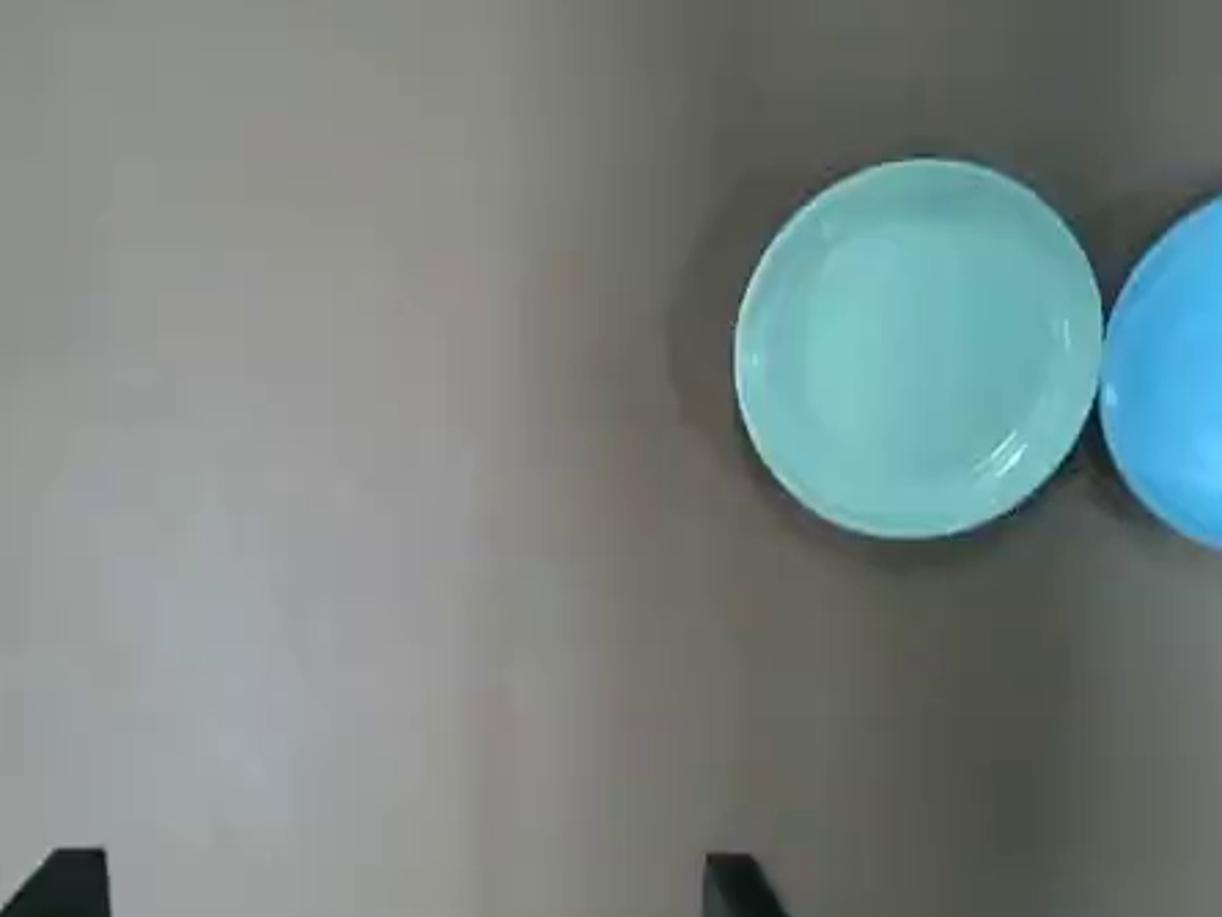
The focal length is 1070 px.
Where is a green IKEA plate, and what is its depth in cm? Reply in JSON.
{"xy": [918, 333], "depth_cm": 57.5}
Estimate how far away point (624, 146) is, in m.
0.571
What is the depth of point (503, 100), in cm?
56.6
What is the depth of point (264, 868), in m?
0.619
